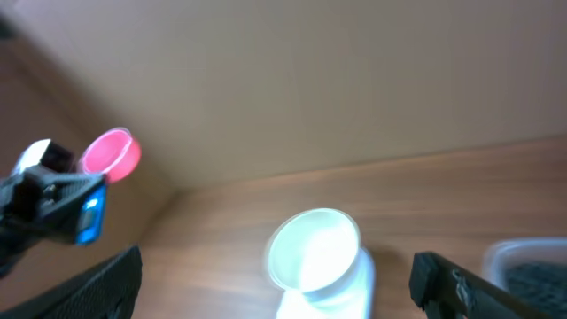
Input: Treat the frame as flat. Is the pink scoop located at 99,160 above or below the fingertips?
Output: Above.
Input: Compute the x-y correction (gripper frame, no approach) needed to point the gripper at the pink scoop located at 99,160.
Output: Left 25 centimetres, then down 10 centimetres.
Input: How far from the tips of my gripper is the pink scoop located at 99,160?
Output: 39 centimetres.
